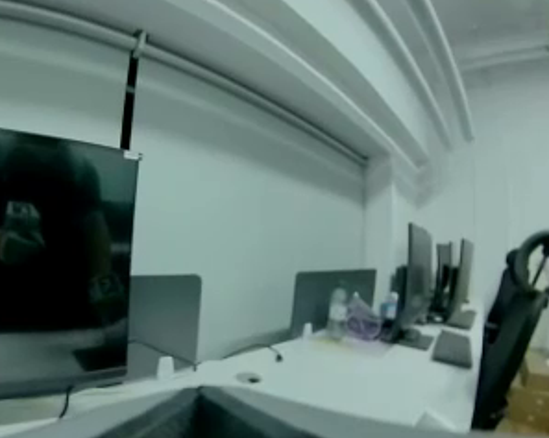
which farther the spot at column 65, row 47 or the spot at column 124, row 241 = The spot at column 65, row 47
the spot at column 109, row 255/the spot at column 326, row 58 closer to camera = The spot at column 109, row 255
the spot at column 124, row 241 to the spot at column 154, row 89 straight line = 52.2 cm
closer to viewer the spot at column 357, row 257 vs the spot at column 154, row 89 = The spot at column 154, row 89
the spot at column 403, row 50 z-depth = 90.7 cm
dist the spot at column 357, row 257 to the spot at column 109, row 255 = 138.9 cm
